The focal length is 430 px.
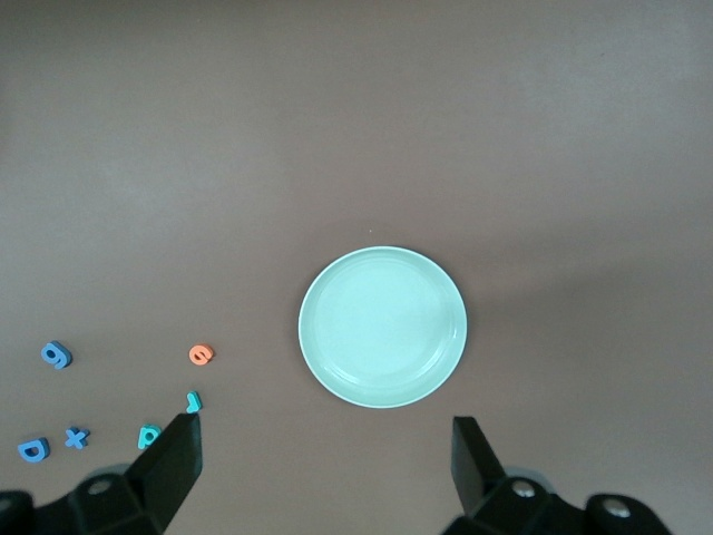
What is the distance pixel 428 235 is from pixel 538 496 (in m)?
0.423

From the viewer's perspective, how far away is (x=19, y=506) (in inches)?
3.92

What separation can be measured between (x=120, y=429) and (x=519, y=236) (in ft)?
1.838

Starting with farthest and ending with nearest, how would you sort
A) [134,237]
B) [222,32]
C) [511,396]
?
[511,396] → [134,237] → [222,32]

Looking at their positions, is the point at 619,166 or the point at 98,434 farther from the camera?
the point at 98,434

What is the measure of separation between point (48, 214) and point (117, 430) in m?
0.285

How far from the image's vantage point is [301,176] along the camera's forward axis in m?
0.499

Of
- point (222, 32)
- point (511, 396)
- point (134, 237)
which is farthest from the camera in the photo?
point (511, 396)

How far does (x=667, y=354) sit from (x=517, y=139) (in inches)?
13.13

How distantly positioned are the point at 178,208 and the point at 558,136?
44.9 centimetres

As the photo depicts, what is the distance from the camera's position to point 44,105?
484 mm

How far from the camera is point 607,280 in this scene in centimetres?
52.2

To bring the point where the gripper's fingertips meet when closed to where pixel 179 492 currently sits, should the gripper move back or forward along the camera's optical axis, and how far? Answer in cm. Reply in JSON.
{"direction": "back", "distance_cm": 3.4}

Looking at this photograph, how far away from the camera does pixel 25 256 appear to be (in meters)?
0.515

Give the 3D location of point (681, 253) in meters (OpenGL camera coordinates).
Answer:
(0.389, 0.019, -0.516)

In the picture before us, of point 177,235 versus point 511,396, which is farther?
point 511,396

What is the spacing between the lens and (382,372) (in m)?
0.538

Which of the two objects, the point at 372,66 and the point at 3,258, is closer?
the point at 372,66

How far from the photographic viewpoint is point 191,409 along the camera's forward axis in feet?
1.789

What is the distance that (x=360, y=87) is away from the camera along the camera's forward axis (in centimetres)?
48.2

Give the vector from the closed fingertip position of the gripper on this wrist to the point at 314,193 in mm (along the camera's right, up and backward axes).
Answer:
(-41, 148, -339)

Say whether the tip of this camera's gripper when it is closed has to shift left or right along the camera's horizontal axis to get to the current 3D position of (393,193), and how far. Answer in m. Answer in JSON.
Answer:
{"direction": "right", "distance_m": 0.051}

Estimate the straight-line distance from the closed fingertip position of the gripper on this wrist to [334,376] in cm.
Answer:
37.5

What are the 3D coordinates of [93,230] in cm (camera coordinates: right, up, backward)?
(-31.7, 4.7, -50.9)

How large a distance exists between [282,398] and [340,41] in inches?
16.91

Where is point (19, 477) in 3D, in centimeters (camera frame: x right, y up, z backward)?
(-45.0, -27.6, -56.7)

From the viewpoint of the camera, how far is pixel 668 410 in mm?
552
